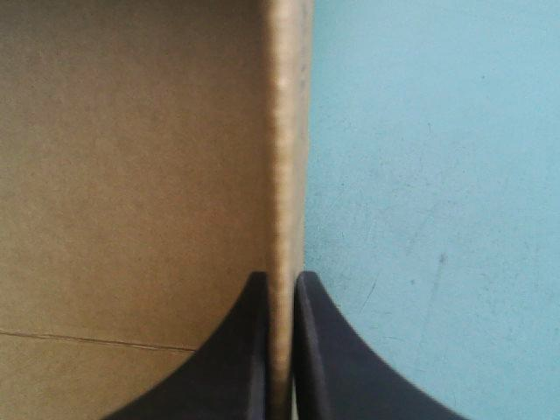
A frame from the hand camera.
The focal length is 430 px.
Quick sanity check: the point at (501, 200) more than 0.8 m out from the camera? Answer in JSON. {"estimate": false}
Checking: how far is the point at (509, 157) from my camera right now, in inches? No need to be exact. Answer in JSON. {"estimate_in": 18}
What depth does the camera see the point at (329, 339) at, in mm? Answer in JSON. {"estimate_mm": 85}
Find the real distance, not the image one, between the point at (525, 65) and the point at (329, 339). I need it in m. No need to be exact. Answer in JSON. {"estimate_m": 0.51}
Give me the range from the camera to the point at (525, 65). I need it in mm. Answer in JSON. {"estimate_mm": 491}
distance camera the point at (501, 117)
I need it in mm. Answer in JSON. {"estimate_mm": 468}
